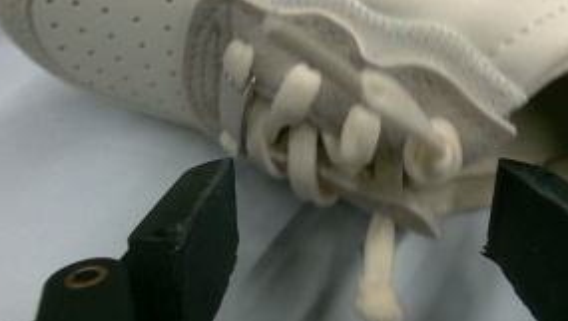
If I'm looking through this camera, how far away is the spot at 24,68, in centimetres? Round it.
17 cm
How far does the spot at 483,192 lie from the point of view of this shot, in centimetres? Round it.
11 cm
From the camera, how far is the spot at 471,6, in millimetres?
75 mm
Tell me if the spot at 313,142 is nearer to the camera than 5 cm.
no
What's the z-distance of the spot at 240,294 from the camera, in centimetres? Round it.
12 cm
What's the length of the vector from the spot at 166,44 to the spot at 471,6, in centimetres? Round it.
7 cm
